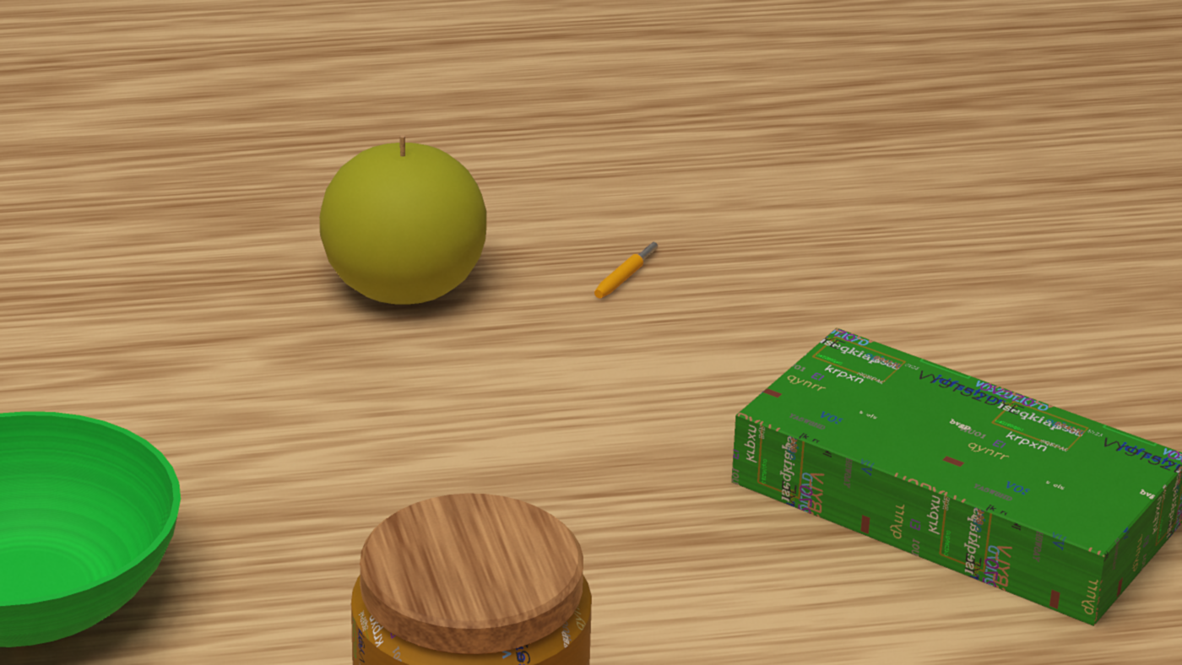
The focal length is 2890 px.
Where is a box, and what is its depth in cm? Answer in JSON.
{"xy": [962, 473], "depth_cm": 120.5}
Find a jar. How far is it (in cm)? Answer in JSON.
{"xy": [471, 586], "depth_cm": 102.6}
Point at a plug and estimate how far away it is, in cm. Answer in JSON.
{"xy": [624, 272], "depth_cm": 139.5}
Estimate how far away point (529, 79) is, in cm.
157.7
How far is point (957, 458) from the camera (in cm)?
121.4
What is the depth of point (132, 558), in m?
1.180
